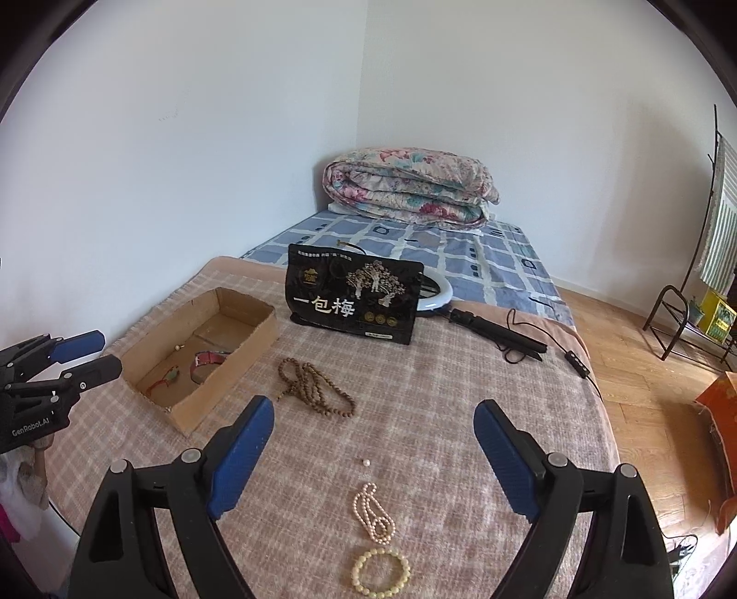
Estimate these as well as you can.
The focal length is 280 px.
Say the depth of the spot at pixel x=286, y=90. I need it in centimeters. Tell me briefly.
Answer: Maybe 71.8 cm.
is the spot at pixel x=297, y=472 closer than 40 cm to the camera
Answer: Yep.
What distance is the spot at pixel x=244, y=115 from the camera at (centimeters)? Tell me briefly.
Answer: Maybe 60.7 cm.
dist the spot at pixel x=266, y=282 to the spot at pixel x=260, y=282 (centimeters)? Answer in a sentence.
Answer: I get 1.4 cm.
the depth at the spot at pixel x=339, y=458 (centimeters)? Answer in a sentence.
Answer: I'd estimate 31.6 cm.
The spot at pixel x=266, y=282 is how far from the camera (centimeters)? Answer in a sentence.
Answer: I'd estimate 64.7 cm.
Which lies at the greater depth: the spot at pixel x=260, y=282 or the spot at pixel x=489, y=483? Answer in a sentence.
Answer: The more distant is the spot at pixel x=260, y=282.
